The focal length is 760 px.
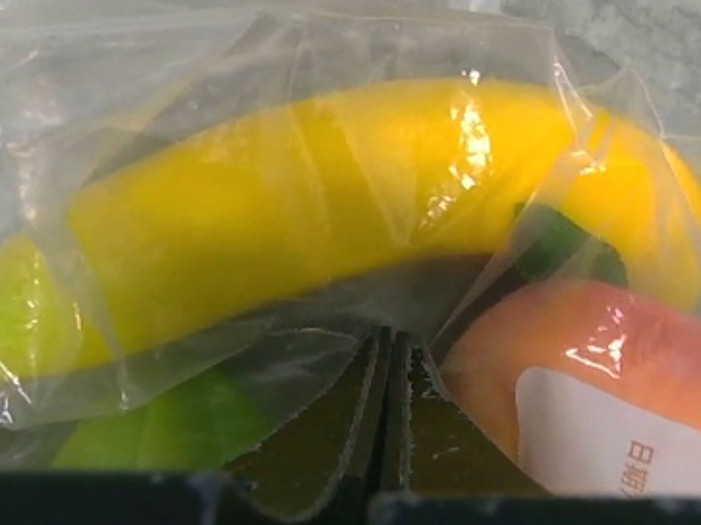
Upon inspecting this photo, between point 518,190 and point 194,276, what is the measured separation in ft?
0.20

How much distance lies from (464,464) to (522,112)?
3.23 inches

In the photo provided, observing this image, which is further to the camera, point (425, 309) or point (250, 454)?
point (425, 309)

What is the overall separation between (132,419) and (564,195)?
92 mm

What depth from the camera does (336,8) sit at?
152 mm

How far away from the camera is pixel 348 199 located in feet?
0.45

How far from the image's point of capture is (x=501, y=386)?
0.449ft

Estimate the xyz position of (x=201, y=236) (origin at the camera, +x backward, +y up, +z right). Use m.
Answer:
(-0.132, 0.004, -0.025)

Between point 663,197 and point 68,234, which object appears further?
point 663,197

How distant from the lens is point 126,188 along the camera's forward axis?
131 mm

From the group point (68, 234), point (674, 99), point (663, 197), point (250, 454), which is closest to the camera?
point (250, 454)

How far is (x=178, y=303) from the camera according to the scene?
136mm

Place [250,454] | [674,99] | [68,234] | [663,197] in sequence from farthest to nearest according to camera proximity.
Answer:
[674,99]
[663,197]
[68,234]
[250,454]

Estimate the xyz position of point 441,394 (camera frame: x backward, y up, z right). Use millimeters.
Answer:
(-107, -19, 13)

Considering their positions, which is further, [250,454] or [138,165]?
[138,165]

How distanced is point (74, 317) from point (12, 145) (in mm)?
30

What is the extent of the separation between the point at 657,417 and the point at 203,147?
0.10 m

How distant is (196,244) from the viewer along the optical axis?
13.2 cm

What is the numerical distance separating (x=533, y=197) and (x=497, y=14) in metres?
0.05

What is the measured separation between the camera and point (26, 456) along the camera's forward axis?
14.0 cm

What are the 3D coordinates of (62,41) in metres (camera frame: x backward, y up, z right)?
(-0.133, 0.038, -0.049)

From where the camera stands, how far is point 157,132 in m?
0.14

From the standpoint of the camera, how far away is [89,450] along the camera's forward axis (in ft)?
0.45
